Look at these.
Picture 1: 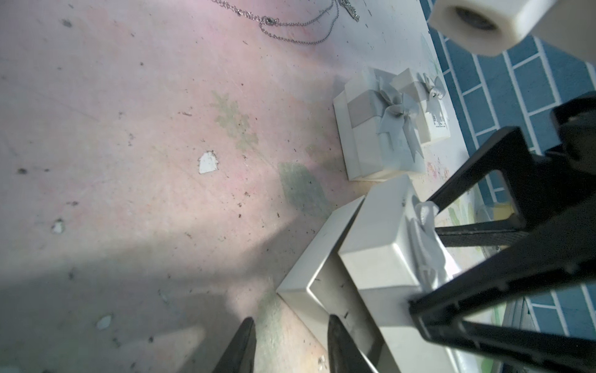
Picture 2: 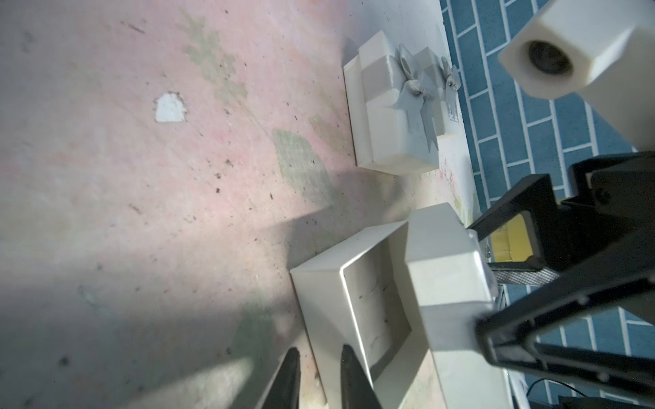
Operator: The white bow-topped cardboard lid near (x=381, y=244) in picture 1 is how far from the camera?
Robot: 7.6cm
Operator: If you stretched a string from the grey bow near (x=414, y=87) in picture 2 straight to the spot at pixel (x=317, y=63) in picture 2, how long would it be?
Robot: 6.5cm
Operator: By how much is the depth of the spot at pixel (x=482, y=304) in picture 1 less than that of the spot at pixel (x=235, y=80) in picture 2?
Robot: 3.6cm
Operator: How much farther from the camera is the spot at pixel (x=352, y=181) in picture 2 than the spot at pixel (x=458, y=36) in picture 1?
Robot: 7.4cm
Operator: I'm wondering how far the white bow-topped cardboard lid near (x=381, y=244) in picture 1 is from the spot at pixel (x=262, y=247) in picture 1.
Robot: 6.2cm
